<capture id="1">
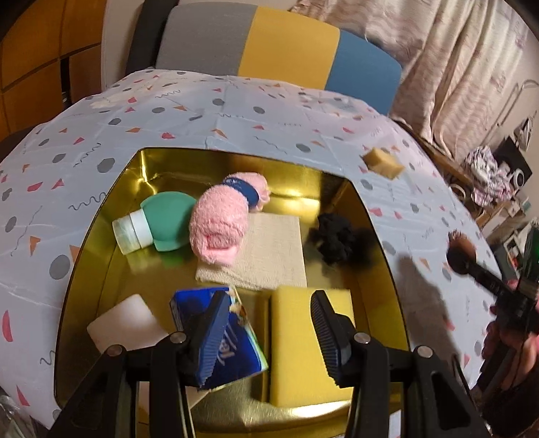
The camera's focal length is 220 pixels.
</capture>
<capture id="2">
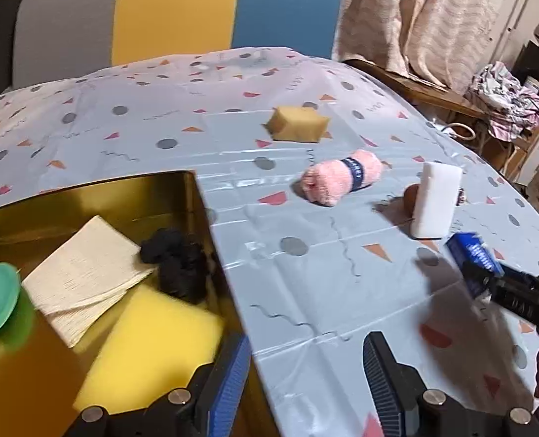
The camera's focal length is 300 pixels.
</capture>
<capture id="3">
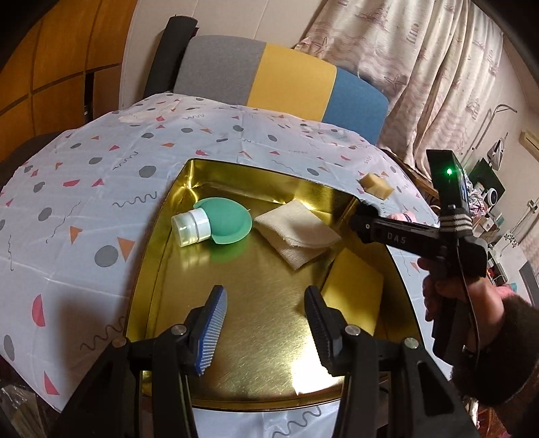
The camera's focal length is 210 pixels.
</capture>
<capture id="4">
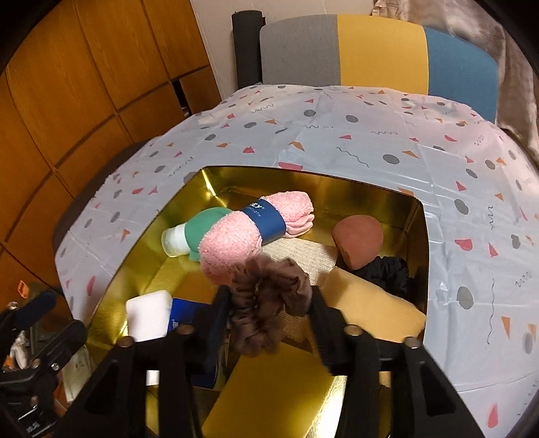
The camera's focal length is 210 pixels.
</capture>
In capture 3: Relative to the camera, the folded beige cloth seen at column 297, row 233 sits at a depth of 0.25 m.
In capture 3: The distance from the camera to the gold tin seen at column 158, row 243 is 0.18 m.
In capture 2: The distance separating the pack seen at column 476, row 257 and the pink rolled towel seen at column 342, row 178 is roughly 0.18 m.
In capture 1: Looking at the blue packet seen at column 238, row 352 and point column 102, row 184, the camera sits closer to the blue packet seen at column 238, row 352.
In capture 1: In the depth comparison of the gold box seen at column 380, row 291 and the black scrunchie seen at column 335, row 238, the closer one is the gold box.
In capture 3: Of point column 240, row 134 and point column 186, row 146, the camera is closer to point column 186, row 146.
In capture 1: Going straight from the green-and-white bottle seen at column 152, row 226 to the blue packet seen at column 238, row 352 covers 0.13 m.
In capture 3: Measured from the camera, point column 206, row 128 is 0.46 m away.
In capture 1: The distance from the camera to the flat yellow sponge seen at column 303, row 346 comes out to 0.14 m.
